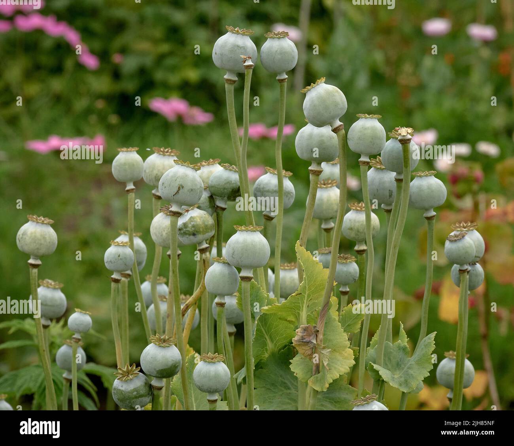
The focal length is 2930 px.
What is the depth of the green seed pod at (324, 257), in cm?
273.0
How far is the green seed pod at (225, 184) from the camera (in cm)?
266.5
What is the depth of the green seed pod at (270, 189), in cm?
269.1
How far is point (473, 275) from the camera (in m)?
2.731
